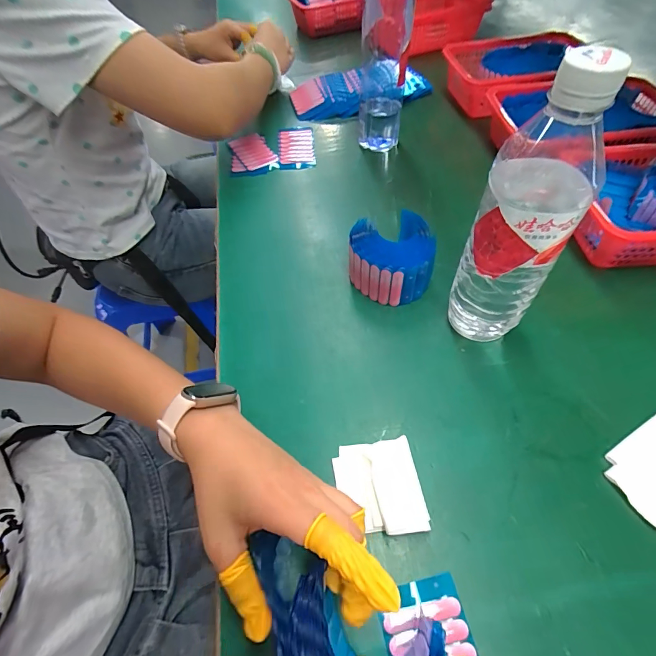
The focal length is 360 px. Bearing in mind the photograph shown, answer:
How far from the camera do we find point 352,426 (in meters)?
0.314

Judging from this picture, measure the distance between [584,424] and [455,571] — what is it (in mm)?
161

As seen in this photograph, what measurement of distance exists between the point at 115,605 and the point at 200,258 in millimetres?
561

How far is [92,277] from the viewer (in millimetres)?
718

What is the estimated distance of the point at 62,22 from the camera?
0.388m

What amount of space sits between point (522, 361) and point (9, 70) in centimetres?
64.7

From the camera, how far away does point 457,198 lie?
71.3 centimetres

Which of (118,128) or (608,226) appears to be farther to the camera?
(118,128)

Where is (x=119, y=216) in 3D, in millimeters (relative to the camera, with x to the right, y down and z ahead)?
(-365, -196, 635)

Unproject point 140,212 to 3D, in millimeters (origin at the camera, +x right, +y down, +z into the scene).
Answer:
(-345, -213, 668)

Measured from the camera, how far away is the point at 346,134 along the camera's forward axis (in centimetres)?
58.4

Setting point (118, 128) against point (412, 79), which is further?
point (412, 79)

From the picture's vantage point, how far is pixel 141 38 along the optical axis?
0.402m

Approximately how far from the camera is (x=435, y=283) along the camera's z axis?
1.323ft

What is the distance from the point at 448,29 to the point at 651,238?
637 mm

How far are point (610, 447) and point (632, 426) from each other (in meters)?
0.028

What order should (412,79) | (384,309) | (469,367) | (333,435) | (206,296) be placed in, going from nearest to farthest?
1. (333,435)
2. (469,367)
3. (384,309)
4. (412,79)
5. (206,296)

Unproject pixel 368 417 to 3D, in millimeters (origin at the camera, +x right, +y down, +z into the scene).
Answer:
(35, 79, 319)

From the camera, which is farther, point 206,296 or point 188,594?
point 206,296

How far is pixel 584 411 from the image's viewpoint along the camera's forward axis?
30.8 centimetres

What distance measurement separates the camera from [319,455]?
29.7 cm

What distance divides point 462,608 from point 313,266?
0.344m

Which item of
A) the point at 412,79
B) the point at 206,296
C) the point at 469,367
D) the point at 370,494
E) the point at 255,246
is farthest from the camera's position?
the point at 206,296
